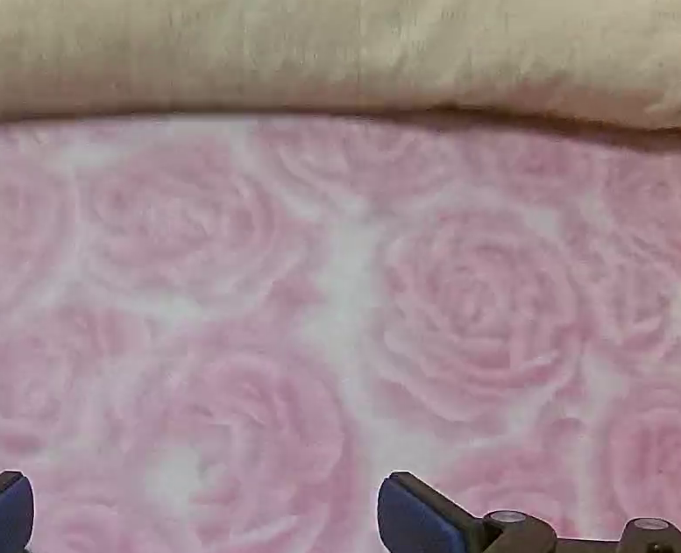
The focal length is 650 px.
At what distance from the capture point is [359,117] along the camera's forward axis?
0.35 meters

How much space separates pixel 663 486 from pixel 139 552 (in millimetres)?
211

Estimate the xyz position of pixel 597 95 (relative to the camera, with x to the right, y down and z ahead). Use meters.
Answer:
(0.154, -0.105, 0.350)

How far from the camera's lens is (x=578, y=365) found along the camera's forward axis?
10.70 inches

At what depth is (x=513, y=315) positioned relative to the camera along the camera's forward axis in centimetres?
28.5

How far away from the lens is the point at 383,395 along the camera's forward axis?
25.3 cm

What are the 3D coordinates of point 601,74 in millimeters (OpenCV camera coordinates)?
(157, -117, 345)

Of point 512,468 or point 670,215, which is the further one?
point 670,215

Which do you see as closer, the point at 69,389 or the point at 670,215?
the point at 69,389

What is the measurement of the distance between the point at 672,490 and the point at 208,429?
196 millimetres

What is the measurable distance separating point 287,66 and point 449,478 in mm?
220

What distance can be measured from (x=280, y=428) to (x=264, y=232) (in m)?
0.10

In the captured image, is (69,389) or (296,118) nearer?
(69,389)

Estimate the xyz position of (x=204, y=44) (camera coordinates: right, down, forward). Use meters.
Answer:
(-0.067, -0.123, 0.321)

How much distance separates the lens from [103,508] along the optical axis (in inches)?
8.23

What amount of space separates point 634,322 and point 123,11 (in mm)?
300

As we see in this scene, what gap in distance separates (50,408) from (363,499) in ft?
0.41

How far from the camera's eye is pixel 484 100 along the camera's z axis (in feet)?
1.15

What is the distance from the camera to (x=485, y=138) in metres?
0.35

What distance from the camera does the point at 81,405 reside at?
0.765 ft

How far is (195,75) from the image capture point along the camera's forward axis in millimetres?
331
